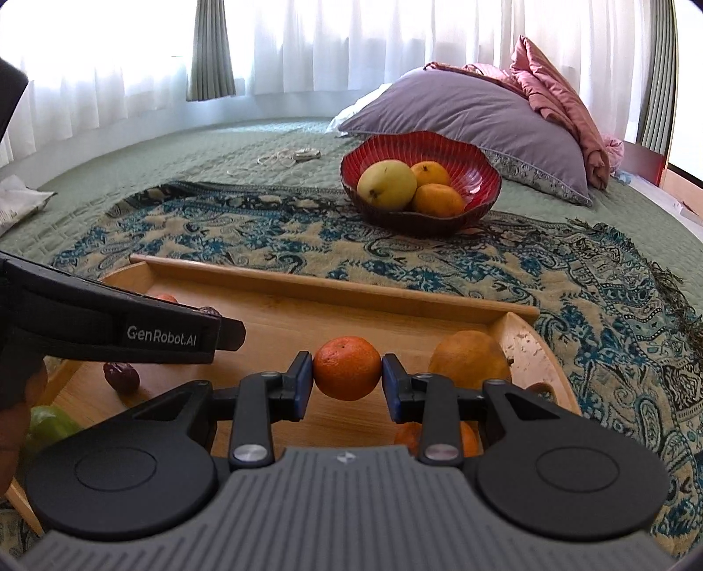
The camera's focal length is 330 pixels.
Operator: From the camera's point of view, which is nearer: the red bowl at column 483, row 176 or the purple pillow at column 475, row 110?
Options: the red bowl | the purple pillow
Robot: the red bowl
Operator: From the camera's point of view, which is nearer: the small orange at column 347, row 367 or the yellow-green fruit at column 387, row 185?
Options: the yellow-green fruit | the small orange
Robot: the small orange
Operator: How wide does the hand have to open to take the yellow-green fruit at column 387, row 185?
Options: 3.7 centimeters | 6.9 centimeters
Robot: 6.9 centimeters
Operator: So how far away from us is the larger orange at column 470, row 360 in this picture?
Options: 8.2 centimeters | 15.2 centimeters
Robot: 15.2 centimeters
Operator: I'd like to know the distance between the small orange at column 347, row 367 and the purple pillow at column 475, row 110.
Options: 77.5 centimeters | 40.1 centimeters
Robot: 77.5 centimeters
